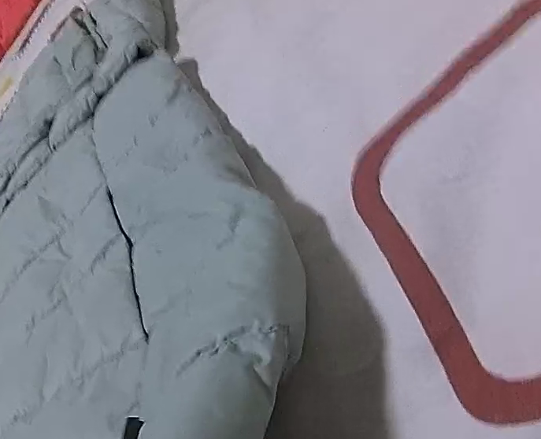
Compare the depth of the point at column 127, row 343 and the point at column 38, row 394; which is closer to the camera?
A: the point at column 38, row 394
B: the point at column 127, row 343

B

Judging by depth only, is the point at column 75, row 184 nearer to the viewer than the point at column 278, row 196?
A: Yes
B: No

B

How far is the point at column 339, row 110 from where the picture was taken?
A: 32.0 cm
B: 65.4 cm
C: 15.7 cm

C

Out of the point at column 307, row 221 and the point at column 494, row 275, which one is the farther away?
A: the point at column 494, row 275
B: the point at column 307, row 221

B

